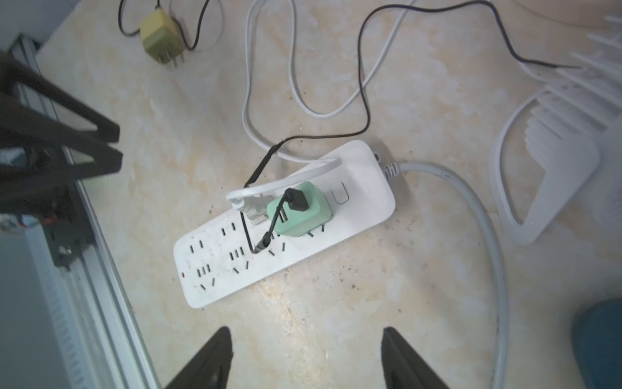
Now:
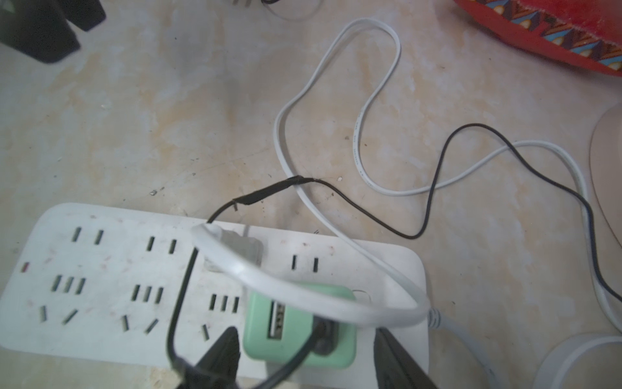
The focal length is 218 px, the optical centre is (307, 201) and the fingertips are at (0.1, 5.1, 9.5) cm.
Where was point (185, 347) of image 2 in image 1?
[267, 264]
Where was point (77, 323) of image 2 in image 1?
[217, 282]
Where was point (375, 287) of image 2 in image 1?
[343, 176]
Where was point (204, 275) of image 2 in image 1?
[255, 229]
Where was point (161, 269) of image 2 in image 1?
[235, 239]
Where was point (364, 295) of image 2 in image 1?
[339, 184]
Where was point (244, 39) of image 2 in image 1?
[196, 85]
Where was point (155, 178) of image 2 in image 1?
[206, 204]
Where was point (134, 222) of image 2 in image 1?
[210, 227]
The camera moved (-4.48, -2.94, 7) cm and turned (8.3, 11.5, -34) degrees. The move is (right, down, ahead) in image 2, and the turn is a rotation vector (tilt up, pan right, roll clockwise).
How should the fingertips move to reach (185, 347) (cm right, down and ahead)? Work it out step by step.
In image 1: (267, 264)
Lens distortion: small
With the camera's turn undone = (267, 264) rotated by (-8.3, -11.5, 34) degrees = (176, 253)
Parallax in y = 253 - 347 = -94 px
Pixels from centre = 253 - 201 = 52 px
Depth = (focal length × move down - pixels from centre × move ahead) / parallax = (218 × (-2.94) - 52 × 7) / (-94) = (-640.92 - 364) / (-94) = -1004.92 / (-94) = 10.7 cm
Right of the camera ≈ -6.0 cm
Down from the camera ≈ 6.8 cm
Offset = (right, down, depth) - fingertips = (-6.0, 6.8, 10.7) - (0.1, 5.1, 9.5) = (-6.1, 1.7, 1.2) cm
Between the fingers? no
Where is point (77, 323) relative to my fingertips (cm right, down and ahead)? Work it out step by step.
In image 1: (217, 282)
Lens distortion: small
With the camera's turn undone = (217, 282) rotated by (-8.3, -11.5, 34) degrees = (109, 239)
Parallax in y = 239 - 323 = -84 px
Pixels from centre = 239 - 201 = 38 px
Depth = (focal length × move down - pixels from centre × move ahead) / parallax = (218 × (-2.94) - 38 × 7) / (-84) = (-640.92 - 266) / (-84) = -906.92 / (-84) = 10.8 cm
Right of the camera ≈ -11.4 cm
Down from the camera ≈ 5.7 cm
Offset = (right, down, depth) - fingertips = (-11.4, 5.7, 10.8) - (0.1, 5.1, 9.5) = (-11.5, 0.6, 1.3) cm
Between the fingers? no
